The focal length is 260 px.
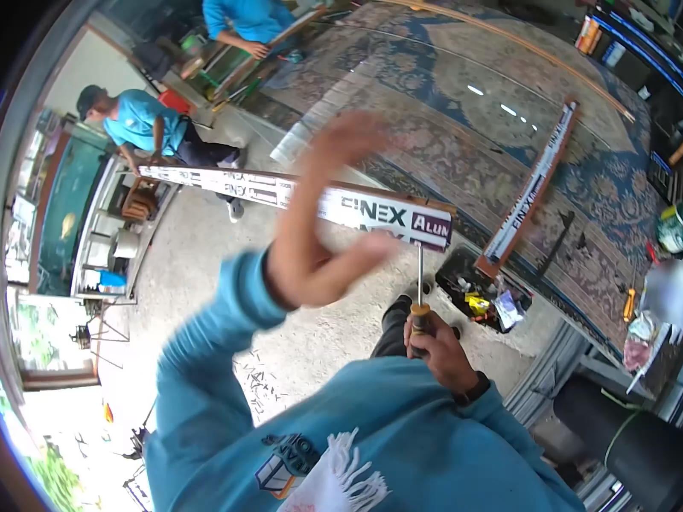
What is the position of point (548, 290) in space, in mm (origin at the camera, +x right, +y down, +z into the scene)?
(574, 99, 565)

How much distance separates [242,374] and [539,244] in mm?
2015

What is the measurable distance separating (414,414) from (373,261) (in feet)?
0.957

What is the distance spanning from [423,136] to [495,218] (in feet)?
1.125

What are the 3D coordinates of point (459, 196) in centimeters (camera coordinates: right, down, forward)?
(33.3, -17.2, 68.7)

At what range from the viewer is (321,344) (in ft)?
5.213

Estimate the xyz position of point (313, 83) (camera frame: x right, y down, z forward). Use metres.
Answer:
(-0.139, -0.715, 0.923)

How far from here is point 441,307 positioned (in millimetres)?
1330

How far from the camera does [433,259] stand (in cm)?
138.4

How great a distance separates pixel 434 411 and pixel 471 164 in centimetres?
67.7

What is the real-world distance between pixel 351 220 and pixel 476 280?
1.100 m

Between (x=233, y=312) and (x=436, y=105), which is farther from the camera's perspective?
(x=436, y=105)

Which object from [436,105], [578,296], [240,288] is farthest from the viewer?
[436,105]

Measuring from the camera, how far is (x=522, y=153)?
0.635 m

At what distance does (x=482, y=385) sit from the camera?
344 mm

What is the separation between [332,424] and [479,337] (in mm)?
1332

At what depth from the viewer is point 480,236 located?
65.6 cm

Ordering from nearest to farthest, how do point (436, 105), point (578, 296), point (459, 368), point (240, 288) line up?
point (240, 288) → point (459, 368) → point (578, 296) → point (436, 105)

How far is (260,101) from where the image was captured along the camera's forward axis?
103.3 centimetres

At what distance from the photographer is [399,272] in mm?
1440

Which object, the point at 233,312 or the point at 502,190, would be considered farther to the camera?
the point at 502,190

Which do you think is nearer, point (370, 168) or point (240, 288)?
point (240, 288)

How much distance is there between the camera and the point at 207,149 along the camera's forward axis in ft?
5.319
